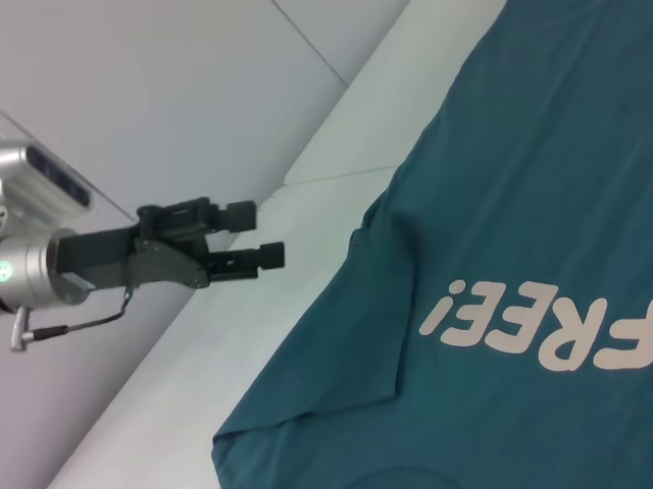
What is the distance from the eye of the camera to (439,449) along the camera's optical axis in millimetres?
368

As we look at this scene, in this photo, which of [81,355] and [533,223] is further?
[81,355]

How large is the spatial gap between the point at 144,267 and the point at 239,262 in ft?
0.24

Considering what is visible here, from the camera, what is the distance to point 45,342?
81.9 centimetres

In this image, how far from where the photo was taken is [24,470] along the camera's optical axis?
80.0 centimetres

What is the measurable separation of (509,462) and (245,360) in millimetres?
346

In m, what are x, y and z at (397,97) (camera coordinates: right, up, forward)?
(0.084, 0.196, 0.806)

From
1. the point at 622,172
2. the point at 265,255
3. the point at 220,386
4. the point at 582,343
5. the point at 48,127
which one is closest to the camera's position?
the point at 582,343

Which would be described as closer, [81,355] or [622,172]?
[622,172]

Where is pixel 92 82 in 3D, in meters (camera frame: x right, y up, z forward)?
(-0.314, 0.217, 0.815)

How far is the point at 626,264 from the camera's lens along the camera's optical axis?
360mm

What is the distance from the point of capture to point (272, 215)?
0.84m

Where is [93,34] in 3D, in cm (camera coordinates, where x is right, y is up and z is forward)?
(-31.0, 27.7, 80.9)

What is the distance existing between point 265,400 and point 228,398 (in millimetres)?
91

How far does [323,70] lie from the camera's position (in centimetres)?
97.9

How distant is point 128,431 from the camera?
71.4cm

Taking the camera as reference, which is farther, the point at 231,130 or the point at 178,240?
the point at 231,130

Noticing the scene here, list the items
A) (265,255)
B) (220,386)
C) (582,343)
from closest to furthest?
(582,343) < (265,255) < (220,386)

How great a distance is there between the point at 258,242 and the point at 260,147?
0.20 metres

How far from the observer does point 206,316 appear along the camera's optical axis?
77.6 cm

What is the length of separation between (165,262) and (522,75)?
37.9 centimetres

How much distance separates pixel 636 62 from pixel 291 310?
373 mm

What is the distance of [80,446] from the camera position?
78.6 centimetres
